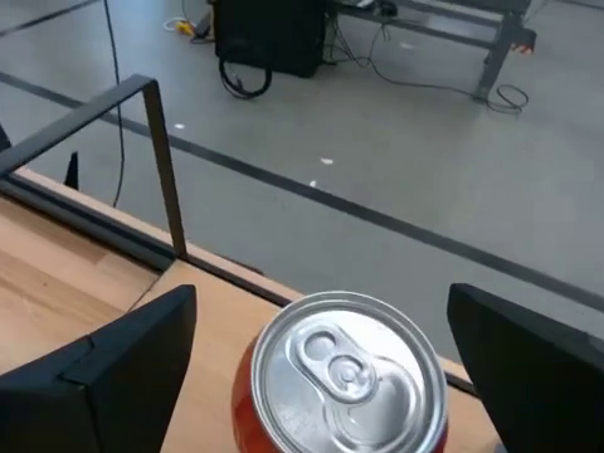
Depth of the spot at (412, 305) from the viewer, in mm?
1312 mm
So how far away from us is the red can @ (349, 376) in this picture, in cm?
11.4 cm
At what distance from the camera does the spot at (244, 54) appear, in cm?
221.0 cm
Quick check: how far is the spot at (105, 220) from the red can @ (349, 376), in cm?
28.8 cm
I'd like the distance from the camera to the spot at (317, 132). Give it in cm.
196.1 cm
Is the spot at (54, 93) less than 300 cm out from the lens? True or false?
true
